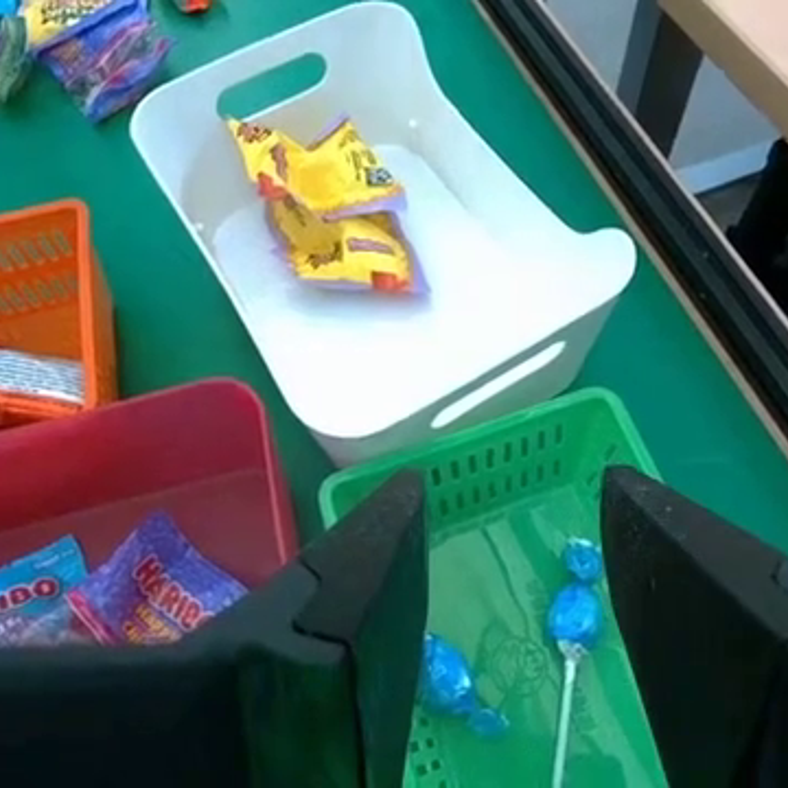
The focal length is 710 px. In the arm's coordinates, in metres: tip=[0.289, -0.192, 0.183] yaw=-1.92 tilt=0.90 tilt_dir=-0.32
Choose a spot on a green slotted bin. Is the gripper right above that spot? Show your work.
Green slotted bin: at (511, 471)
Where the gripper would land: (485, 692)
Error right in the image: about 0.011 m
Error up in the image: about 0.077 m
Image right, in the arm's axes = (cos(yaw), sin(yaw)) = (cos(-1.92), sin(-1.92)) = (-0.342, -0.940)
Image up, in the arm's axes = (-sin(yaw), cos(yaw)) = (0.940, -0.342)
Move = error right * image right + error up * image up = 0.011 * (-0.342, -0.940) + 0.077 * (0.940, -0.342) = (0.069, -0.037) m
Target = tip + move = (0.289, -0.192) + (0.069, -0.037) = (0.358, -0.229) m
Distance to move = sqrt(0.069^2 + (-0.037)^2) = 0.078 m
Lined up (within 0.02 m)? 0.078 >= 0.02, so no
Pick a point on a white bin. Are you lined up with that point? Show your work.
White bin: at (397, 368)
Where the gripper would land: (485, 692)
Error right in the image: about -0.037 m
Error up in the image: about 0.139 m
Image right, in the arm's axes = (cos(yaw), sin(yaw)) = (cos(-1.92), sin(-1.92)) = (-0.342, -0.940)
Image up, in the arm's axes = (-sin(yaw), cos(yaw)) = (0.940, -0.342)
Move = error right * image right + error up * image up = -0.037 * (-0.342, -0.940) + 0.139 * (0.940, -0.342) = (0.143, -0.013) m
Target = tip + move = (0.289, -0.192) + (0.143, -0.013) = (0.432, -0.205) m
Distance to move = sqrt(0.143^2 + (-0.013)^2) = 0.144 m
Lined up (within 0.02 m)? 0.144 >= 0.02, so no
